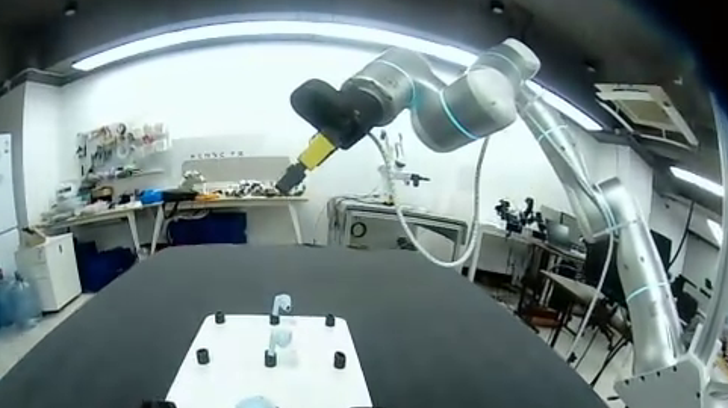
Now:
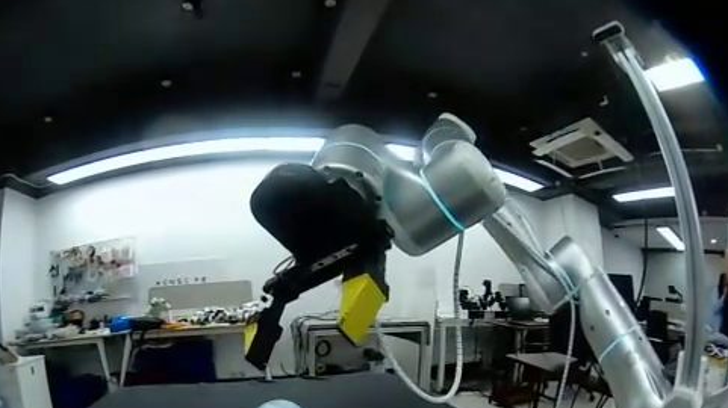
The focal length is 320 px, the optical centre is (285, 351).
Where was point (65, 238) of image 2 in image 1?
[93, 119]
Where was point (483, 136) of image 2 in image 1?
[546, 65]
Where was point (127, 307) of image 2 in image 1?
[160, 180]
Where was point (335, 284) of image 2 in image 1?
[378, 170]
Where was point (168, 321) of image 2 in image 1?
[202, 192]
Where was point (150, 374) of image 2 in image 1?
[182, 243]
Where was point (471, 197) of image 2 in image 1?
moved
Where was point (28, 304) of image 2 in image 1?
[54, 186]
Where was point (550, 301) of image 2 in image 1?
[591, 229]
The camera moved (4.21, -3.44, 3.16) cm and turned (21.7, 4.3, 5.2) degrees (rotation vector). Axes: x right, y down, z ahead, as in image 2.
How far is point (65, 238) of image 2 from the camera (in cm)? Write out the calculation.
In image 1: (93, 119)
Lens distortion: too large to triangulate
Depth by eye ≈ 280.7 cm
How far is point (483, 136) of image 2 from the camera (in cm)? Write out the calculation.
In image 1: (546, 65)
Lens distortion: too large to triangulate
Depth by eye ≈ 244.9 cm
